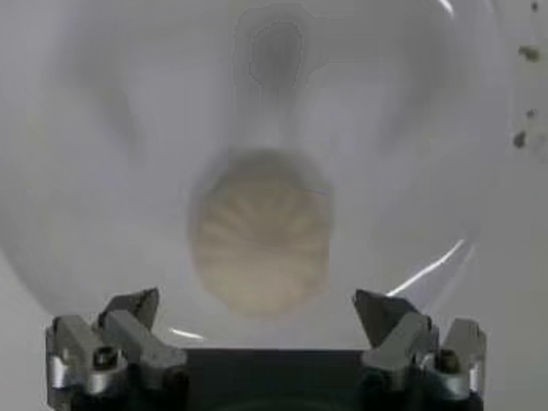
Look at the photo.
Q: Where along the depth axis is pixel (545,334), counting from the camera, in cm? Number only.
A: 37.0
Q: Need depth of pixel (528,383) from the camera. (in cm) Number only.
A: 37.2
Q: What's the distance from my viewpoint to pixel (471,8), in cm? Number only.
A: 31.7
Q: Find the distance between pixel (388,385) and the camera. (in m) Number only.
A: 0.155
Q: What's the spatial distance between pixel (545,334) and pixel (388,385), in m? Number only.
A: 0.266
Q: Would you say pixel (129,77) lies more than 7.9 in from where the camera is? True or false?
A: true
